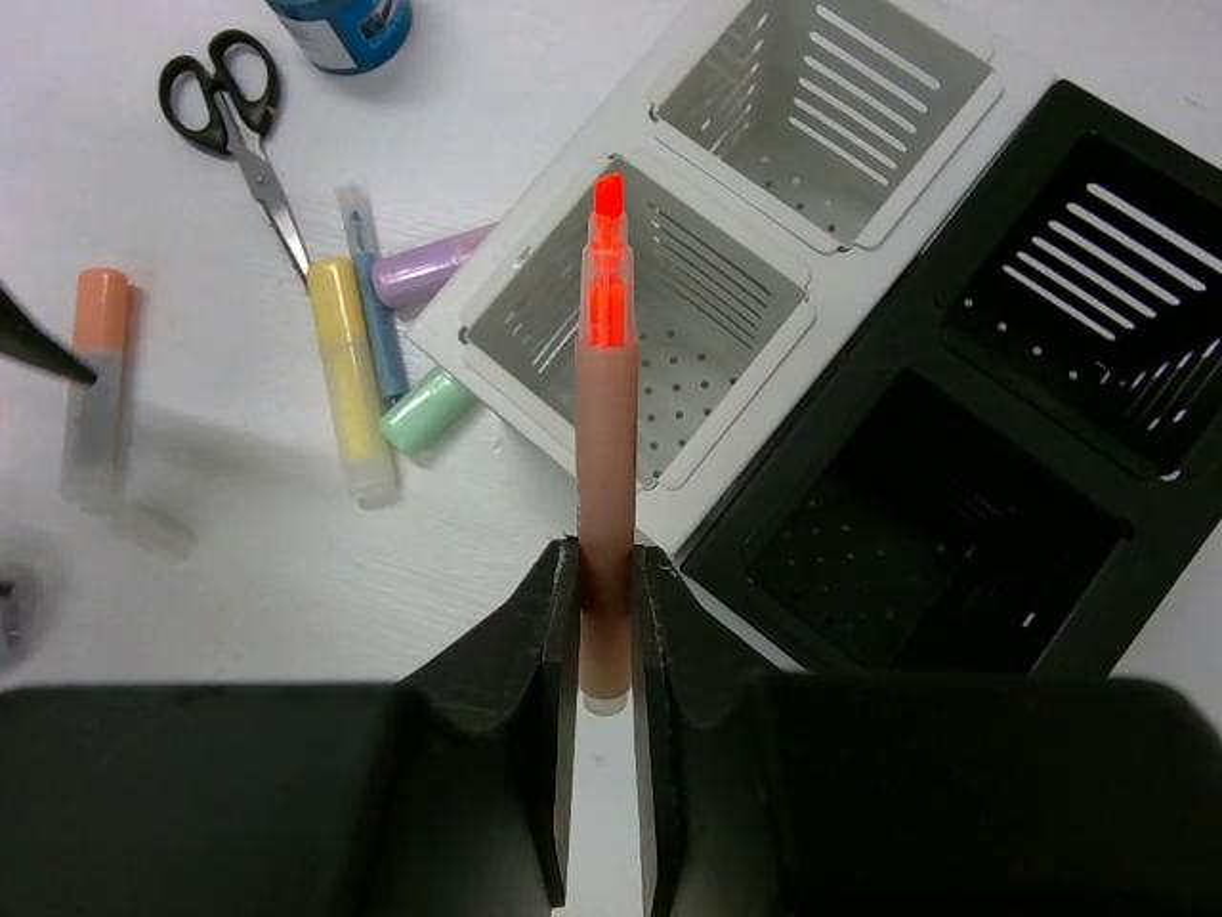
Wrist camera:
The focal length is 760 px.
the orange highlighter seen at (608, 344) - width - 1 centimeter
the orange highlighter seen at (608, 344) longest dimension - 10 centimeters
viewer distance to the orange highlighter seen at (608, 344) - 12 centimeters
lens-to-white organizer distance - 33 centimeters
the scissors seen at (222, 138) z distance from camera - 39 centimeters
